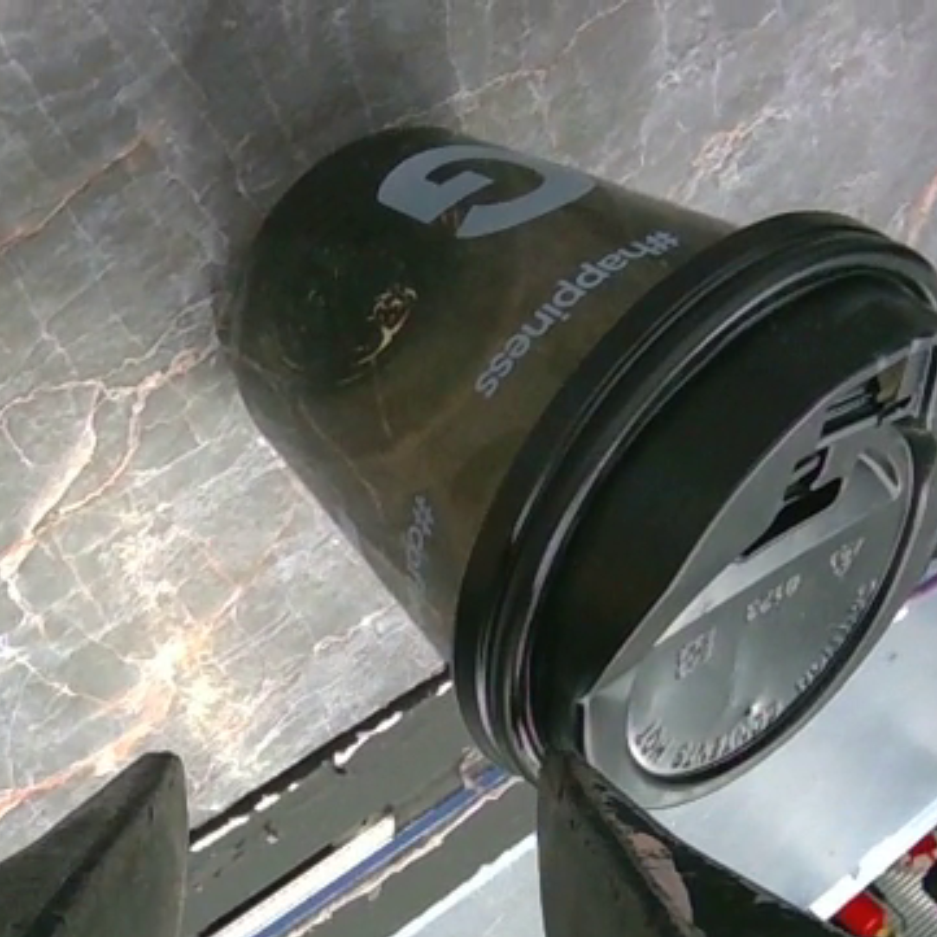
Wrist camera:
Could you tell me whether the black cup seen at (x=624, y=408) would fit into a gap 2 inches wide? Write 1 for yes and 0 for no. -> 0
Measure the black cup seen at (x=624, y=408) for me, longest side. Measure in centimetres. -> close to 11.6 centimetres
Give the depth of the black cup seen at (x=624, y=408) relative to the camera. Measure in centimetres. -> 13.4 centimetres or so.
